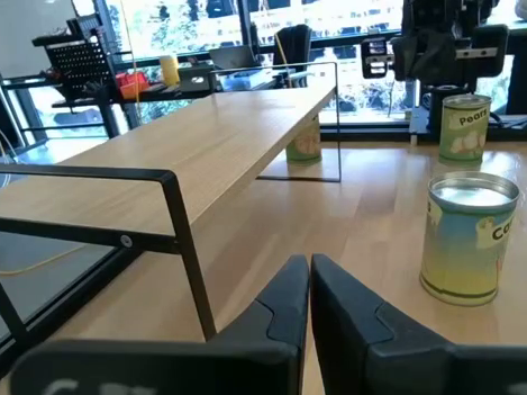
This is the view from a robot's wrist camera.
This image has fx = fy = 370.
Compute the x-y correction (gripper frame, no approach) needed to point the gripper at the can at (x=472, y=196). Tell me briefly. You'd move 15.4 centimeters to the right and 3.8 centimeters down.
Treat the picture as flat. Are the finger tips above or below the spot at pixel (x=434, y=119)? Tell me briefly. The finger tips appear below the spot at pixel (x=434, y=119) in the picture.
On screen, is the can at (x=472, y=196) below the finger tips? No.
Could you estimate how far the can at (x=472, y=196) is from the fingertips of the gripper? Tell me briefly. The can at (x=472, y=196) is 24.4 centimeters away.
